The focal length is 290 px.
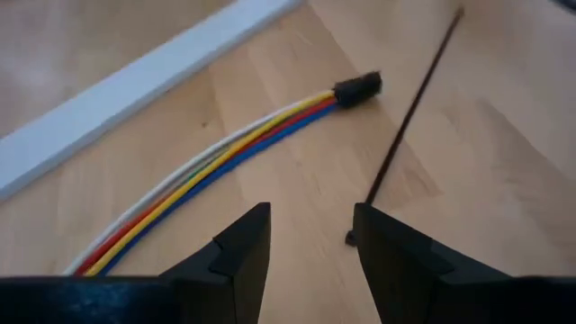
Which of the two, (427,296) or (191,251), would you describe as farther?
(191,251)

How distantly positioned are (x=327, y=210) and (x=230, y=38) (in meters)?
0.203

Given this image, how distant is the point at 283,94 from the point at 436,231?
0.158 metres

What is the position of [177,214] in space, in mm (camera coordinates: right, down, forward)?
(-75, 33, 195)

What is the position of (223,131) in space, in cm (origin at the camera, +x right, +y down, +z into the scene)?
(-5.3, -2.6, 23.3)

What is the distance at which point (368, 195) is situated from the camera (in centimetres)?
19.5

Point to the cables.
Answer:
(216, 162)

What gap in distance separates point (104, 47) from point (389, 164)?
1.016 feet

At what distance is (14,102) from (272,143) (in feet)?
0.806

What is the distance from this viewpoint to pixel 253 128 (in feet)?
0.762

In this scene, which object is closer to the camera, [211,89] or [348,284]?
[348,284]

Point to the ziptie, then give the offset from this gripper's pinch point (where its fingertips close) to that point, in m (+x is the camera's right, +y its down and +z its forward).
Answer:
(409, 117), offset (0.085, -0.057, 0.122)

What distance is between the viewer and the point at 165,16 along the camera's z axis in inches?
13.06

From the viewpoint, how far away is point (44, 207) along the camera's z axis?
0.203 m

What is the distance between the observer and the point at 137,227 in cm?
18.4

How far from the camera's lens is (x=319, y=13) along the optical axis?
31.8 cm

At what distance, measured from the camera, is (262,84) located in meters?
0.261

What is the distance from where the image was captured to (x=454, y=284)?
0.054m

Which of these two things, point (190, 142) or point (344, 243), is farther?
point (190, 142)
